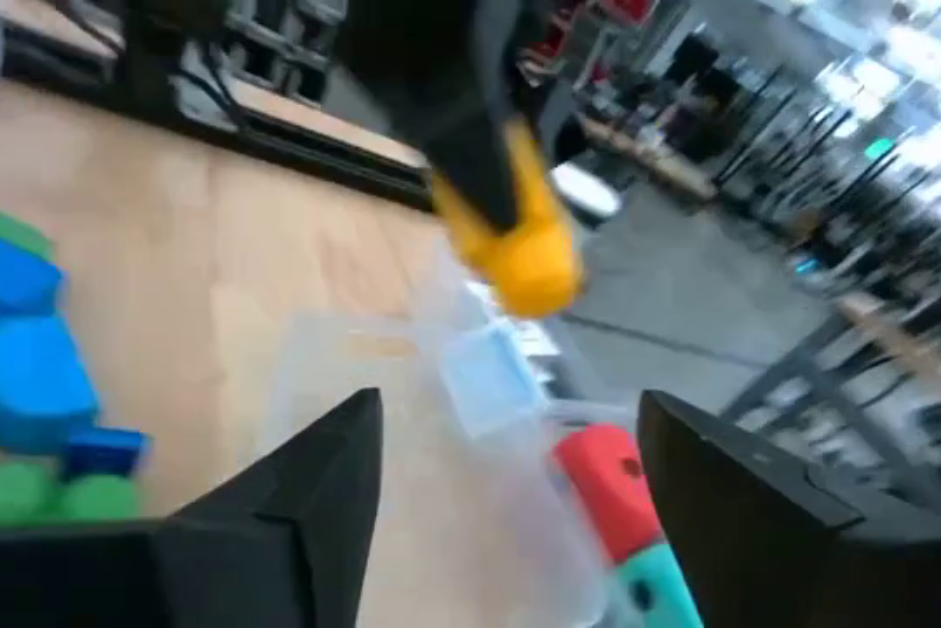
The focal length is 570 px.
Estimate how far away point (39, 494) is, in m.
0.229
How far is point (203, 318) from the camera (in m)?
0.383
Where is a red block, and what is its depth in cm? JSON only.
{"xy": [596, 456], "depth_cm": 36.8}
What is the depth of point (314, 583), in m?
0.067
